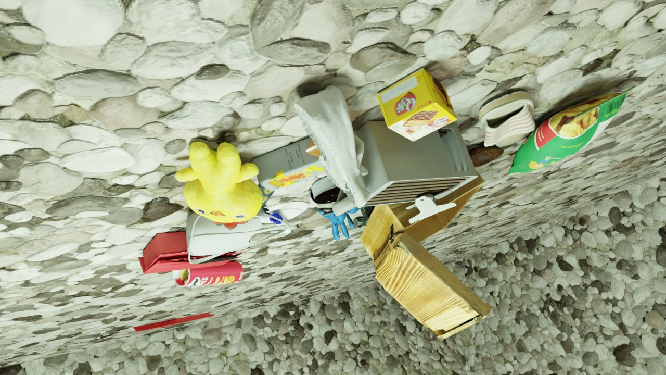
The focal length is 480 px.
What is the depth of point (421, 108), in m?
0.718
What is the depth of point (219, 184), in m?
0.745
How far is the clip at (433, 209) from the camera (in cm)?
94.5
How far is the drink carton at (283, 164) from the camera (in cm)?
83.9
